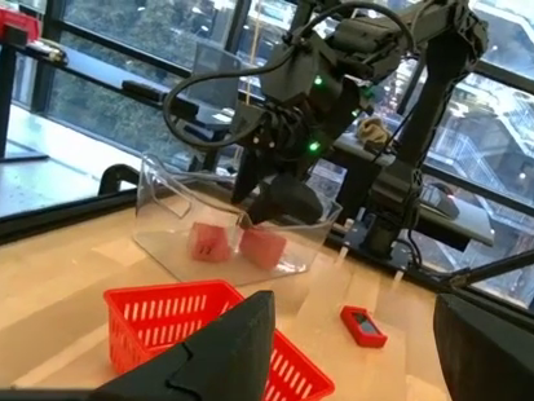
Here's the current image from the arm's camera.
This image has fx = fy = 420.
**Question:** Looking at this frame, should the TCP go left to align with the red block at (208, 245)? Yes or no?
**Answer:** Yes.

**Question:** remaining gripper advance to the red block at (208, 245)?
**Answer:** 35.4 centimeters.

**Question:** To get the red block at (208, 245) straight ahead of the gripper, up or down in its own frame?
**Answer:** Down.

